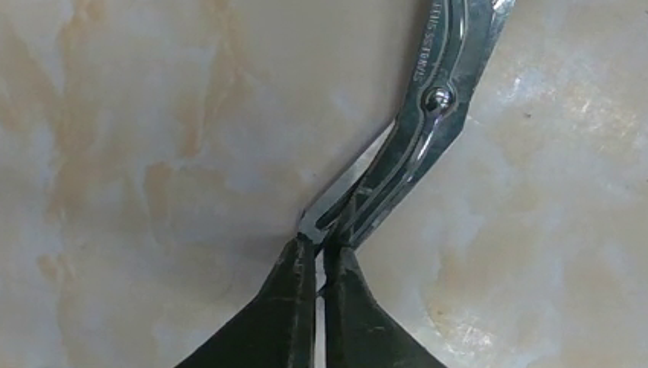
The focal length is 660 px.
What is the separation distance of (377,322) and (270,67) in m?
0.07

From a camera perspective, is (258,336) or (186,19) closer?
(258,336)

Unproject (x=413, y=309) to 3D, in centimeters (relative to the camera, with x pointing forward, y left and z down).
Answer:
(15.4, -2.1, 2.9)

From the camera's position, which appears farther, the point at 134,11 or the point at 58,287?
the point at 58,287

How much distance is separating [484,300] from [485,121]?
0.04m

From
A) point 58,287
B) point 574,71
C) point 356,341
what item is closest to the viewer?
point 356,341

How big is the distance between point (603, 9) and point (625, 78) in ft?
0.05

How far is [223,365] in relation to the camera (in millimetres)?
81

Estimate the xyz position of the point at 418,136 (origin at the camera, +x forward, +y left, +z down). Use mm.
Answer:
(140, -20, -10)

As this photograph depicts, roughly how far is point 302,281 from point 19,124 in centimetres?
8.0

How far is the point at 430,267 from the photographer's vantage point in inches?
5.95

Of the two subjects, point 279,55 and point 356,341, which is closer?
point 356,341

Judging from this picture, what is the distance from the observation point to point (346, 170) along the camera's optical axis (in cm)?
14.6

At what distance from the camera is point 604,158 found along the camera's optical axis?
0.14m

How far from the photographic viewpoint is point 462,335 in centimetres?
15.5

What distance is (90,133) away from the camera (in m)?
0.15

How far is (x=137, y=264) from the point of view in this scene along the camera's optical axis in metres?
0.16

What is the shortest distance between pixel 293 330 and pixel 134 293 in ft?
0.25

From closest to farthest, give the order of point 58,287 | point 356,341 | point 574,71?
point 356,341, point 574,71, point 58,287

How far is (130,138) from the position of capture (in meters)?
0.15

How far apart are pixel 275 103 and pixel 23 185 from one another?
0.06 m

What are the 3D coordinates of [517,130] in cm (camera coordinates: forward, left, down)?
(14.0, -4.1, -1.1)

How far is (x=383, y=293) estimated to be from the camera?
0.15 metres
